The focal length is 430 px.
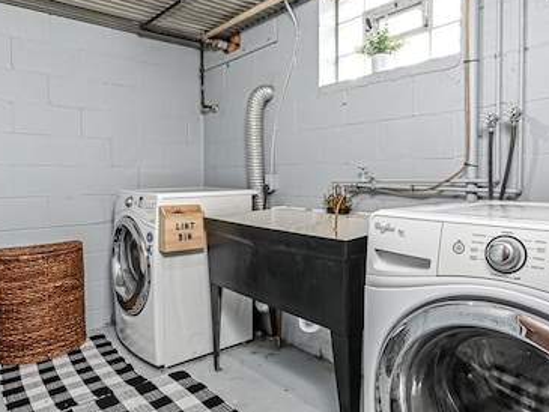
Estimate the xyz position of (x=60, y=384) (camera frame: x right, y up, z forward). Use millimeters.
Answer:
(-1128, -940, 2248)

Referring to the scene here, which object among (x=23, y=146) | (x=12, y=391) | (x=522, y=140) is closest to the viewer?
(x=522, y=140)

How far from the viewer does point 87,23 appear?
2.96m

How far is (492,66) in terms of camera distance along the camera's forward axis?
1.83 metres

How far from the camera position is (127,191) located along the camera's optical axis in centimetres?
270

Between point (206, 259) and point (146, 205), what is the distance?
46 centimetres

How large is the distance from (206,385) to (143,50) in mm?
2394

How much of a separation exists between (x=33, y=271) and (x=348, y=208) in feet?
6.03

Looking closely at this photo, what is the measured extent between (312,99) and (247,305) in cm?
136

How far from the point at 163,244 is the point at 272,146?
1034 mm

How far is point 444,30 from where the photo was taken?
6.93 feet

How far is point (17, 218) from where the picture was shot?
108 inches

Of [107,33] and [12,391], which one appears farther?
[107,33]

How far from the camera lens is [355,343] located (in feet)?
5.24

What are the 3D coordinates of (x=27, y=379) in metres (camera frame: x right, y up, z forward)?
(-1.33, -0.94, 2.30)

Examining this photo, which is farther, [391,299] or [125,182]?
[125,182]

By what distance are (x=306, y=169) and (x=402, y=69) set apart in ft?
2.71

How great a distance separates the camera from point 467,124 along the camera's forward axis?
1869mm

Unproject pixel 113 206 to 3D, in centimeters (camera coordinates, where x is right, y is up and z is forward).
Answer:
(-116, -1, 308)

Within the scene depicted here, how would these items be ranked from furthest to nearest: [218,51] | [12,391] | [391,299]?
[218,51] → [12,391] → [391,299]

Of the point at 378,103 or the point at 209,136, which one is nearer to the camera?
the point at 378,103

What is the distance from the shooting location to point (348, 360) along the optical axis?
159cm

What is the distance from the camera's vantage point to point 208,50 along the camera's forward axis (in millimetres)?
3463
